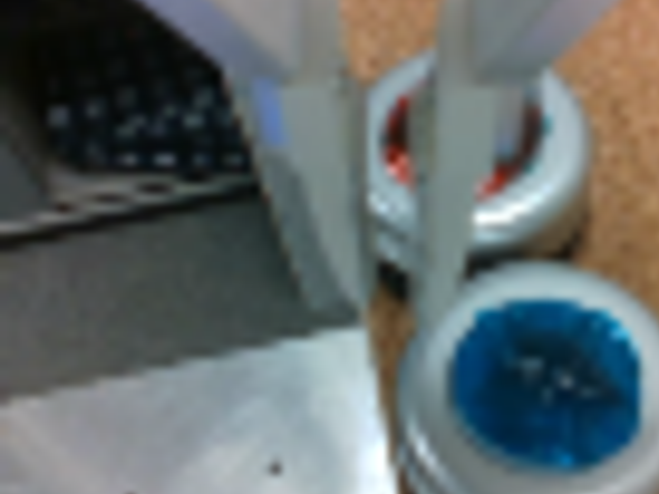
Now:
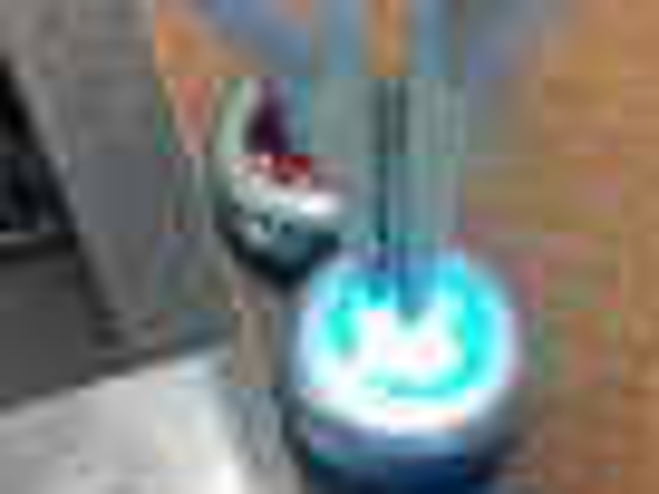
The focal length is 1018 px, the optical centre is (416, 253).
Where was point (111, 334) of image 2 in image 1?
[288, 285]
